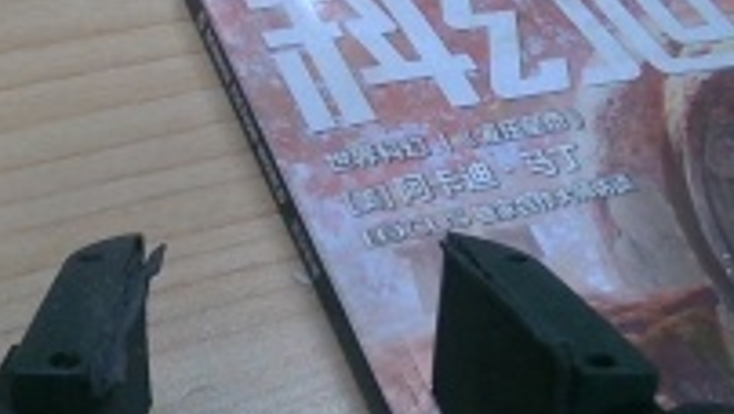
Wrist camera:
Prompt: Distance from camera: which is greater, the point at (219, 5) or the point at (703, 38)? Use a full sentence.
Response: Of the point at (219, 5) and the point at (703, 38), the more remote from the camera is the point at (703, 38).

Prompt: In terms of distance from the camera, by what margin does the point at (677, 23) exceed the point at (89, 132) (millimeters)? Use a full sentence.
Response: The range offset of the point at (677, 23) beyond the point at (89, 132) is 65 mm.

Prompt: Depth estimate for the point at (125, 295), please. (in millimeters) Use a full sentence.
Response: The scene depth at the point at (125, 295) is 75 mm.

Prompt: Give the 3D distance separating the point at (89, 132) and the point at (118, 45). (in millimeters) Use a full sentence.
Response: A string stretched from the point at (89, 132) to the point at (118, 45) would measure 26 mm.

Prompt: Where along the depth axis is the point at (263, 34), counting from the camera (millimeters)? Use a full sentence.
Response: The camera's distance to the point at (263, 34) comes out to 169 mm.

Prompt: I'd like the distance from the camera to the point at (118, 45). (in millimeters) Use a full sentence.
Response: Measured from the camera, the point at (118, 45) is 164 mm away.

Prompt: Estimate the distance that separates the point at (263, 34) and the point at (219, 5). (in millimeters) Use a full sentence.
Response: The straight-line distance between the point at (263, 34) and the point at (219, 5) is 12 mm.

